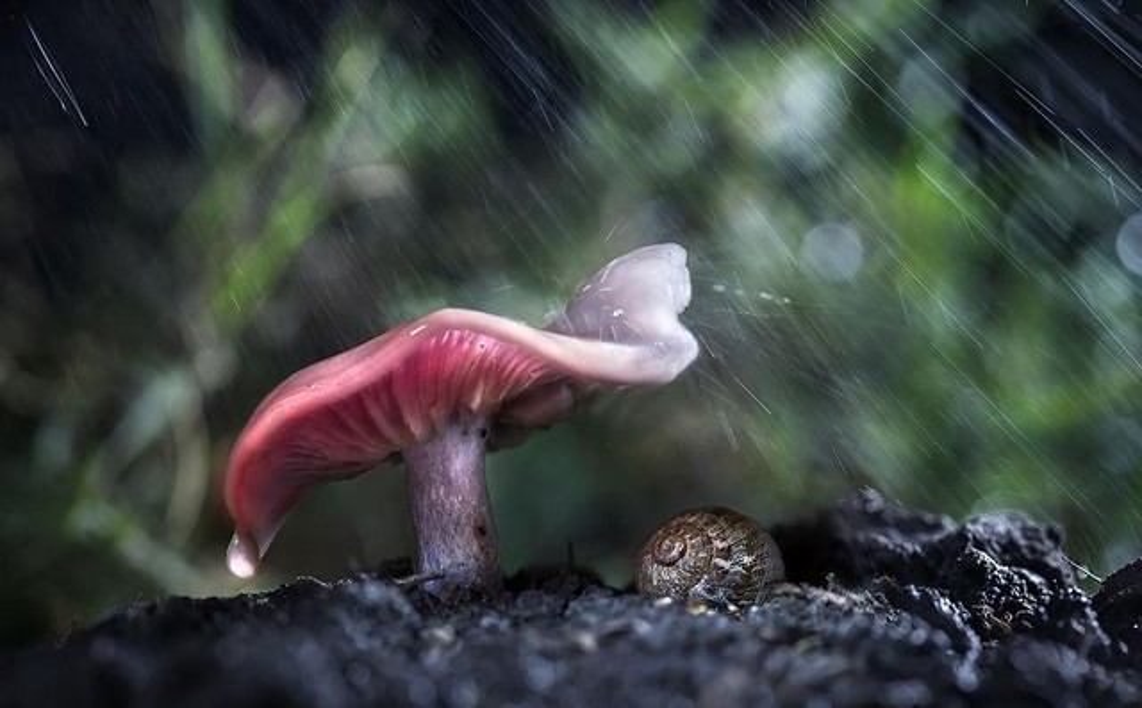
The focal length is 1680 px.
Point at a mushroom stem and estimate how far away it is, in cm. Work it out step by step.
Location: (454, 510)
Edge pixels: (446, 427), (463, 589)
Size in the image = √((463 − 446)² + (589 − 427)²) = 163 px
Real size ≈ 3.0 cm
Distance = focal length × real size / size in the image = 1680 × 3.0 / 163 = 30.9 cm
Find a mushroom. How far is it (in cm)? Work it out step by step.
Location: (454, 409)
Edge pixels: (232, 516), (689, 298)
Size in the image = √((689 − 232)² + (516 − 298)²) = 506 px
Real size ≈ 9.0 cm
Distance = focal length × real size / size in the image = 1680 × 9.0 / 506 = 29.9 cm
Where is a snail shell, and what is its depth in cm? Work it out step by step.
Location: (711, 559)
Edge pixels: (637, 559), (780, 559)
Size in the image = 780 − 637 = 143 px
Real size ≈ 2.5 cm
Distance = focal length × real size / size in the image = 1680 × 2.5 / 143 = 29.4 cm
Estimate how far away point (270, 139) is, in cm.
41.6
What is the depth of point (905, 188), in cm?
40.1
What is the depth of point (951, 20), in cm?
41.6
